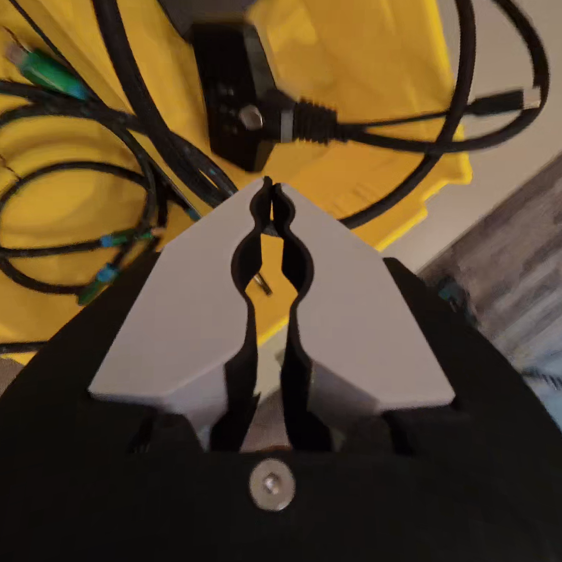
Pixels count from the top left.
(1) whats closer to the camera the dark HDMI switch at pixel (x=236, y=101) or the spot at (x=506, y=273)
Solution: The dark HDMI switch at pixel (x=236, y=101)
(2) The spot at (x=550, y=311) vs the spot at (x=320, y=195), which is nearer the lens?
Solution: The spot at (x=320, y=195)
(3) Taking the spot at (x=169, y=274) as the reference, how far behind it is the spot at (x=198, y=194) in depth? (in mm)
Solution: Approx. 51 millimeters
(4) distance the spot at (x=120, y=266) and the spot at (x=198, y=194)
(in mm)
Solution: Approx. 139 millimeters
